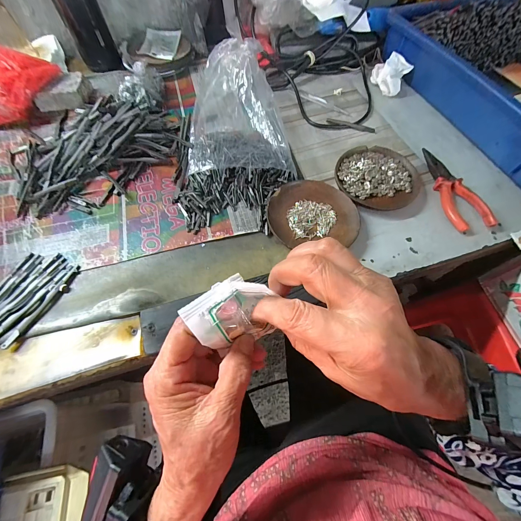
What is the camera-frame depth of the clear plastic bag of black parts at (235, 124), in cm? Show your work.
Opposite edges: (258, 44), (258, 229)
Real size across the view ~ 26.6 cm
Size in pixels = 229 - 44 = 185 px
Focal length ~ 260 px
Distance = focal length * real size / size in pixels = 260 * 26.6 / 185 = 37.4 cm
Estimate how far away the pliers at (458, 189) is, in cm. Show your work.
Opposite edges: (422, 148), (498, 225)
Real size across the view ~ 15.2 cm
Size in pixels = sqrt((498 - 422)**2 + (225 - 148)**2) = 108 px
Distance = focal length * real size / size in pixels = 260 * 15.2 / 108 = 36.6 cm
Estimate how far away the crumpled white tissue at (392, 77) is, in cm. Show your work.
Opposite edges: (409, 63), (382, 94)
Real size across the view ~ 7.4 cm
Size in pixels = sqrt((409 - 382)**2 + (94 - 63)**2) = 41 px
Distance = focal length * real size / size in pixels = 260 * 7.4 / 41 = 46.9 cm
